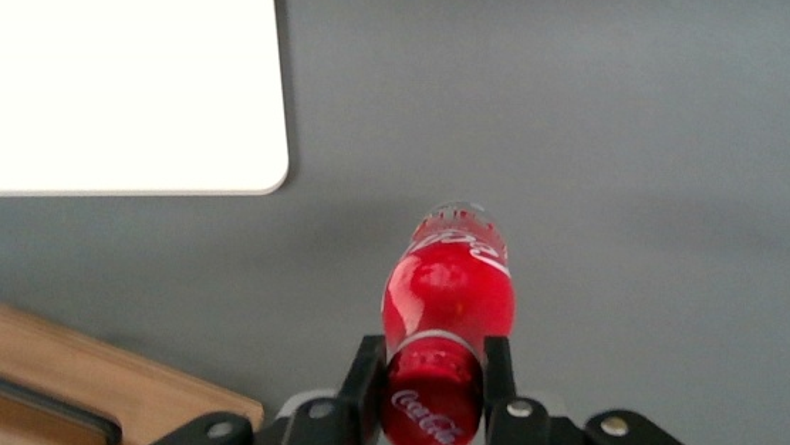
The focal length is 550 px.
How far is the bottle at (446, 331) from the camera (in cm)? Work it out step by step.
Actual size ≈ 4.1 cm
Opposite edges: (385, 331), (509, 331)
Size in pixels = 509 - 385 = 124 px
Depth = focal length * actual size / size in pixels = 550 * 4.1 / 124 = 18.2 cm
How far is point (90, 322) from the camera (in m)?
0.600
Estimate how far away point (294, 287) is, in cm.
58.3
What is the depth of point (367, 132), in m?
0.542
